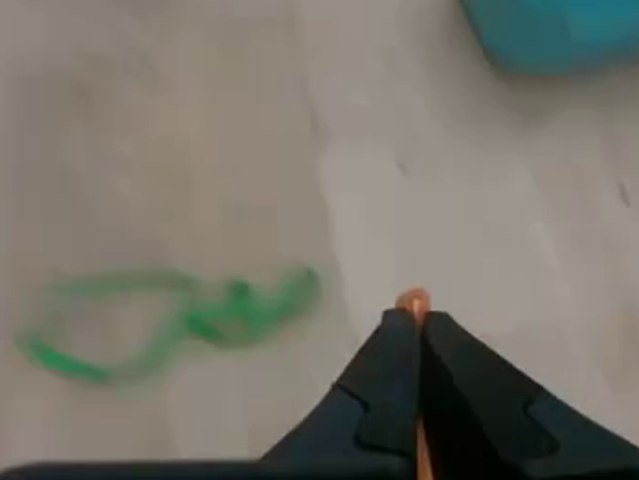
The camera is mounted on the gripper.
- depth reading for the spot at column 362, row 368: 80 mm.
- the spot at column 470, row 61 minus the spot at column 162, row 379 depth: 51 mm.
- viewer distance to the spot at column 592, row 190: 261 mm.
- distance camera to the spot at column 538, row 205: 260 mm.
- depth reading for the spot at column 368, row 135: 279 mm.
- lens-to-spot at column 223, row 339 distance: 245 mm.
